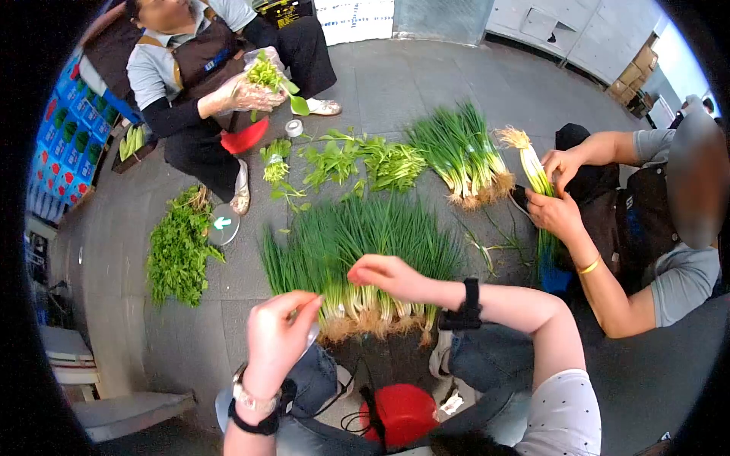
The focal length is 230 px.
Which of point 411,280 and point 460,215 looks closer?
point 411,280

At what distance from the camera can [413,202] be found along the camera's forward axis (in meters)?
0.81

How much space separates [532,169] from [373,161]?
0.56m

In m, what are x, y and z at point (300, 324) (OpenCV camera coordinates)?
(-0.084, 0.095, 0.219)

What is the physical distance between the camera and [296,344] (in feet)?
0.68

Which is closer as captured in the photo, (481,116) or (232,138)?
(232,138)

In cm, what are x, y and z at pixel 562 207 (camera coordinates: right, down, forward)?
(35.0, -5.1, 35.2)

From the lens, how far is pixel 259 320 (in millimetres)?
194

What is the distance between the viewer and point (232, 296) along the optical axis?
72.4 cm

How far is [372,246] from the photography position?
2.175 feet

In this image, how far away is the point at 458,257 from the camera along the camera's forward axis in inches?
30.76

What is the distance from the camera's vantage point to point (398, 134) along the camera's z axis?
35.78 inches

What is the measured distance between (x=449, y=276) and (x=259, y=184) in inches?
31.61

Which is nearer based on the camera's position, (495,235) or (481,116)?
(495,235)

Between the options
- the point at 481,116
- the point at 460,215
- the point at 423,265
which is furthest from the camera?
the point at 481,116

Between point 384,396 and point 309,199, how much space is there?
703 millimetres

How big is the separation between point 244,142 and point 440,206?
0.88m

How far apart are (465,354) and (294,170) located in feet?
2.82

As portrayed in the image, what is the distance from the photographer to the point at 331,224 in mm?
699

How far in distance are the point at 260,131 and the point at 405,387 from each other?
1.18m

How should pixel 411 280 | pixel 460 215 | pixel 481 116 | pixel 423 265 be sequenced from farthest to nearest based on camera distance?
pixel 481 116 > pixel 460 215 > pixel 423 265 > pixel 411 280

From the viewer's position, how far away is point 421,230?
2.555 ft

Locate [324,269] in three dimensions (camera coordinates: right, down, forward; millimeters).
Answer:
(-168, 104, 663)
